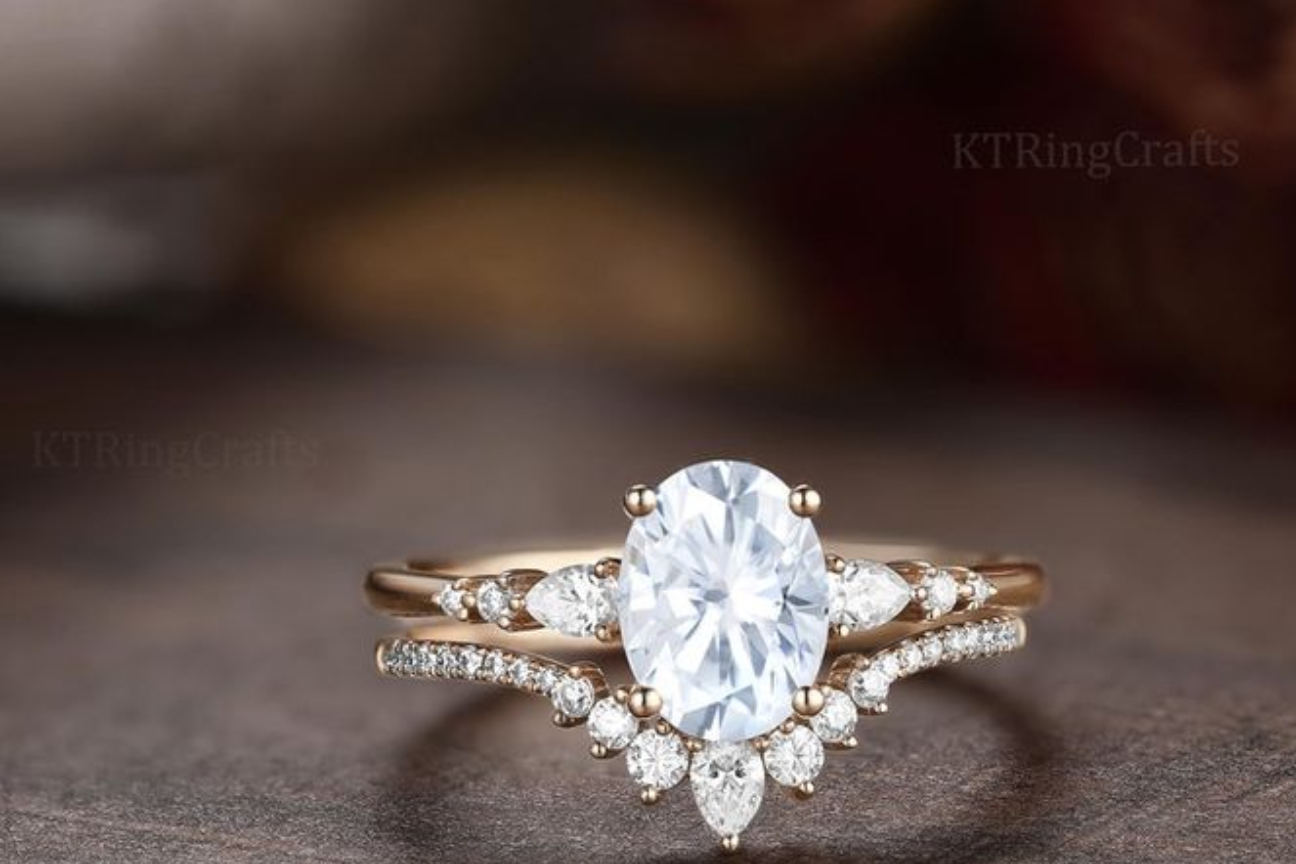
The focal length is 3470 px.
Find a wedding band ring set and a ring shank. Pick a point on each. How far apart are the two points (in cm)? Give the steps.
Wedding band ring set: at (706, 632), depth ≈ 9.7 cm
Ring shank: at (436, 573), depth ≈ 10.7 cm
Offset across the image ≈ 0.8 cm
Depth offset = 10.7 − 9.7 = 1.0 cm
Total distance = √(offset across the image² + depth offset²) = √(0.8² + 1.0²) = 1.3 cm
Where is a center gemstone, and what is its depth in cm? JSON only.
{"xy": [724, 601], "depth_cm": 9.7}
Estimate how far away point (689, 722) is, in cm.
9.6
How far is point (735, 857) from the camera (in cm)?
9.4
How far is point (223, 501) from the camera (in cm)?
13.0
